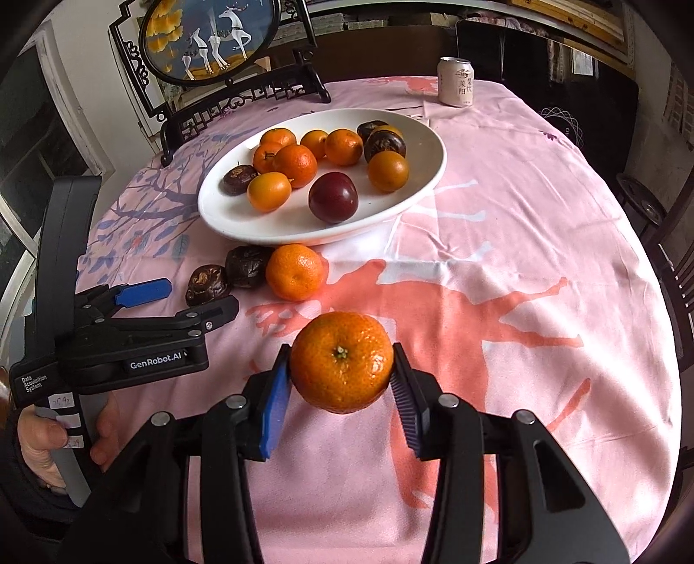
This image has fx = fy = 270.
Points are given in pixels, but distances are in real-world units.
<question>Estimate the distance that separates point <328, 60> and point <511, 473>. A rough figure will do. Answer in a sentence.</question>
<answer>In the real scene, point <328, 60> and point <511, 473> are separated by 134 cm, point to point.</answer>
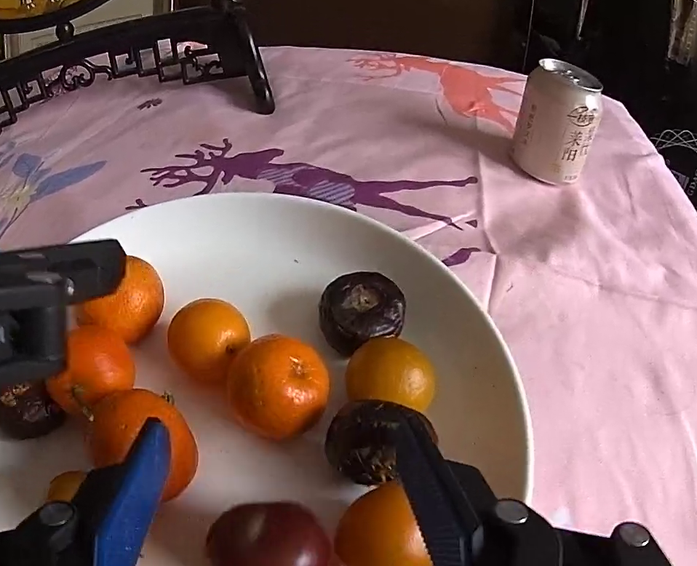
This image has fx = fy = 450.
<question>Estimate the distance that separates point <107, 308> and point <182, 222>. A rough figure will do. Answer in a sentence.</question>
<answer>In the real scene, point <107, 308> and point <182, 222> are separated by 7 cm, point to point.</answer>
